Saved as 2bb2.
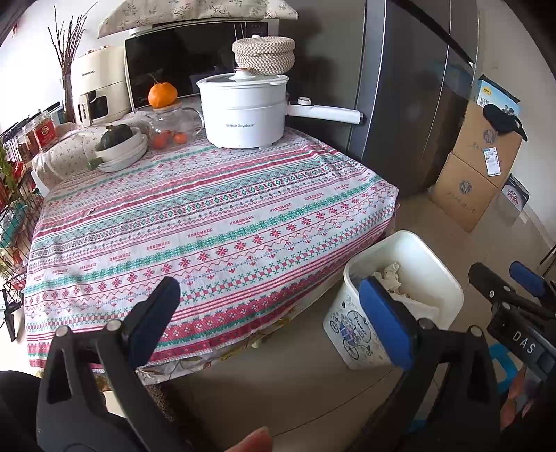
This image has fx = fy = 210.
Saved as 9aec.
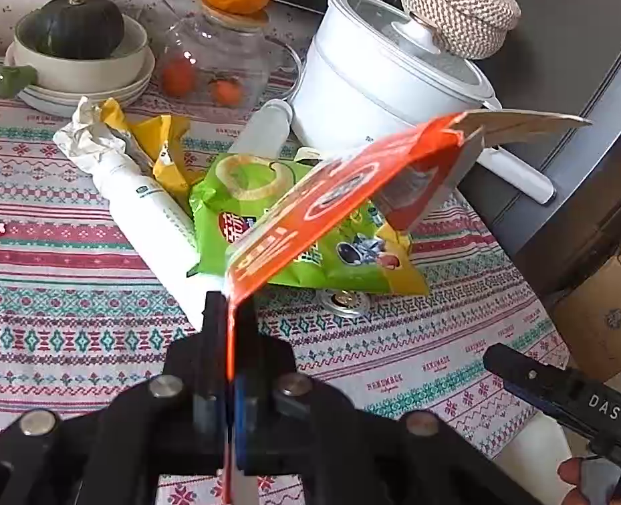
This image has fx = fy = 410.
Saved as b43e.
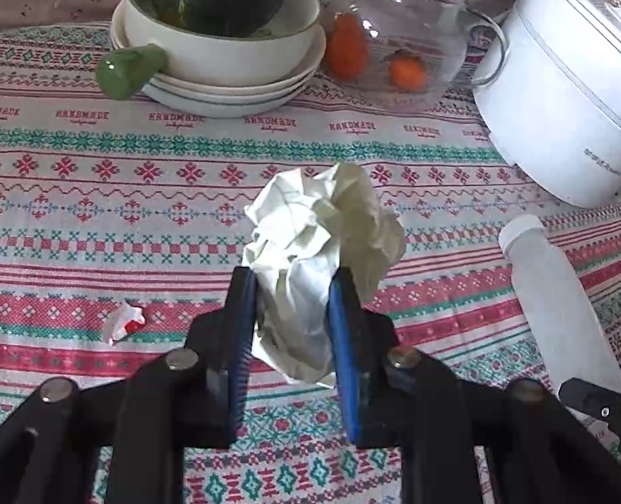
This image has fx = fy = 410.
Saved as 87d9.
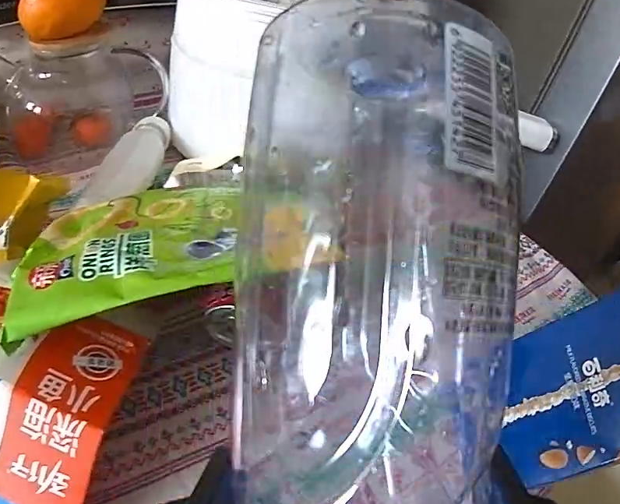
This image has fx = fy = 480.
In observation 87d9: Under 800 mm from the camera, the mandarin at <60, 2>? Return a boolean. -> true
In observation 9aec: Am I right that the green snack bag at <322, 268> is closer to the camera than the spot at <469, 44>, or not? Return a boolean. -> true
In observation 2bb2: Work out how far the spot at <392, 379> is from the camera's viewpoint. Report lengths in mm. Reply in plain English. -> It's about 370 mm away.
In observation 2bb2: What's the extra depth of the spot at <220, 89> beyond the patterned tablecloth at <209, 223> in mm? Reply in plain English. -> About 52 mm further away.
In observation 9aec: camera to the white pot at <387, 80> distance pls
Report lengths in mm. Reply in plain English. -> Roughly 377 mm.
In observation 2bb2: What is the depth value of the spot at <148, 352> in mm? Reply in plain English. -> Maybe 67 mm.
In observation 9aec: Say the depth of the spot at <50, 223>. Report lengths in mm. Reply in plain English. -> The spot at <50, 223> sits about 276 mm away.
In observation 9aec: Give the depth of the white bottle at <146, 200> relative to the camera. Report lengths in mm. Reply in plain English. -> It's about 283 mm away.
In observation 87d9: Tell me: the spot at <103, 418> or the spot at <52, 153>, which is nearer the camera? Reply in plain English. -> The spot at <103, 418> is nearer.
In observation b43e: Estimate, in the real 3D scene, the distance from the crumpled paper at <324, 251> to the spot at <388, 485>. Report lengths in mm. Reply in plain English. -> About 160 mm, straight-line.
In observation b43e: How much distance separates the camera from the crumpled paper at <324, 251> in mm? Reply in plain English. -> Around 119 mm.
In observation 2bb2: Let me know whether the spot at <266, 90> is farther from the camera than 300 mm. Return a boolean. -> true
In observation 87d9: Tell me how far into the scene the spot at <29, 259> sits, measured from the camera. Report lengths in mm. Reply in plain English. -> 230 mm or so.
